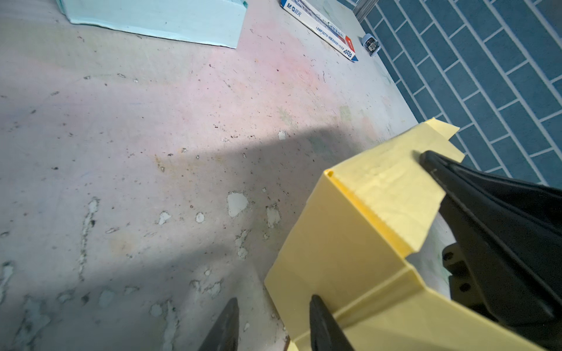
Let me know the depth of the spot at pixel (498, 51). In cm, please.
Close to 48.4 cm.

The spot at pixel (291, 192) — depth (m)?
Estimated at 0.203 m.

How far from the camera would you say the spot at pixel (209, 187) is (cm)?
Around 15.8 cm.

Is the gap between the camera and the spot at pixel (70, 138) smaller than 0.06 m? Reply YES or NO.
NO

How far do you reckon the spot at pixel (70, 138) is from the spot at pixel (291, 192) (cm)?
16.8 cm or so.

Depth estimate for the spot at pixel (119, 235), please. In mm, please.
117 mm or so.

